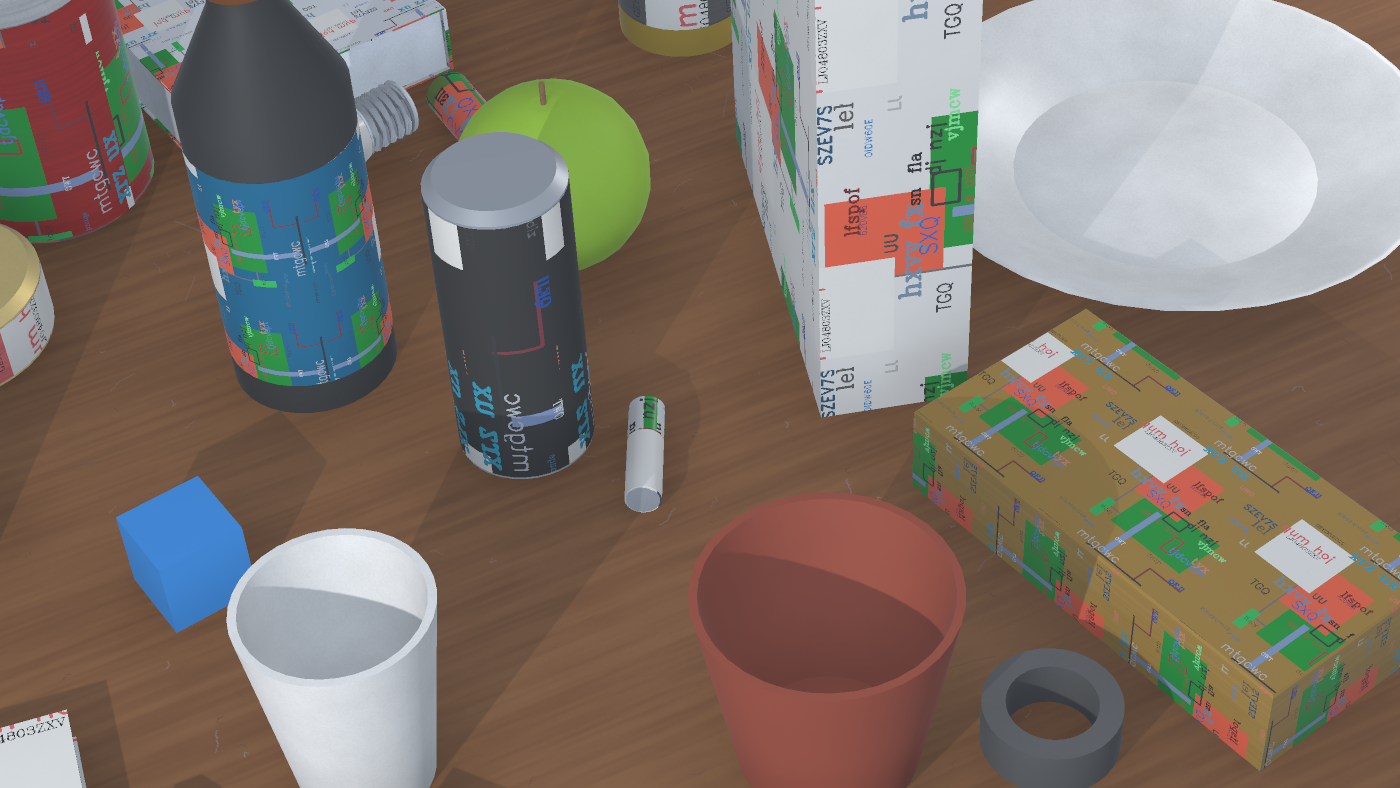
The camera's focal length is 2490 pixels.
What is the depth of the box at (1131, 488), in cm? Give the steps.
Real size ≈ 18.2 cm
Opposite edges: (986, 369), (1372, 687)
Size in pixels = √((1372 - 986)² + (687 - 369)²) = 500 px
Distance from the camera = focal length × real size / size in pixels = 2490 × 18.2 / 500 = 90.6 cm
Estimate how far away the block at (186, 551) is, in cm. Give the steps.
Real size ≈ 4.7 cm
Opposite edges: (157, 496), (218, 610)
Size in pixels = √((218 - 157)² + (610 - 496)²) = 129 px
Distance from the camera = focal length × real size / size in pixels = 2490 × 4.7 / 129 = 90.7 cm
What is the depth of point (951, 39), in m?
0.86
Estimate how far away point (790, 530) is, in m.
0.84
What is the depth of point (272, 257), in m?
0.94
